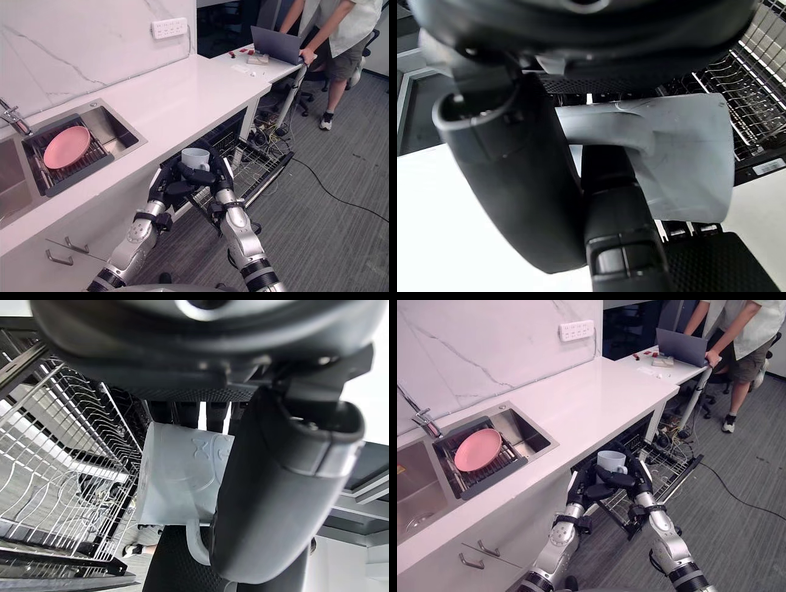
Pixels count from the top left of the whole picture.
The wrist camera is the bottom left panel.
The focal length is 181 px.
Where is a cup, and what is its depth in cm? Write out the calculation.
Location: (176, 476)
Edges: (174, 524), (191, 428)
Apparent span = sqrt((191 - 174)^2 + (524 - 428)^2) = 97 px
Actual span: about 6.1 cm
Depth = focal length * actual span / apparent span = 181 * 6.1 / 97 = 11.4 cm
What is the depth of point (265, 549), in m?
0.06
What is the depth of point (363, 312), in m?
0.04
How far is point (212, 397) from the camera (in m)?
0.08
